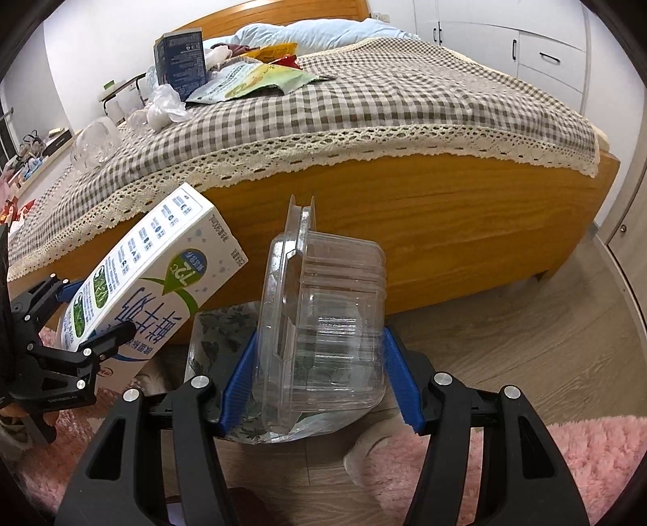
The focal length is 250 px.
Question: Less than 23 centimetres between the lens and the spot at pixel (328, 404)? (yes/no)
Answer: Yes.

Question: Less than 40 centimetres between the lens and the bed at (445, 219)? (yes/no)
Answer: Yes.

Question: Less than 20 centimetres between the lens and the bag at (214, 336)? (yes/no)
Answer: No.

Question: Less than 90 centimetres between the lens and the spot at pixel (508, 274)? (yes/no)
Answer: Yes.

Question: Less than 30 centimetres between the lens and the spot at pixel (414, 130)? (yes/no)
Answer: Yes.

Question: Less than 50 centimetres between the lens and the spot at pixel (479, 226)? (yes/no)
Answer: Yes.

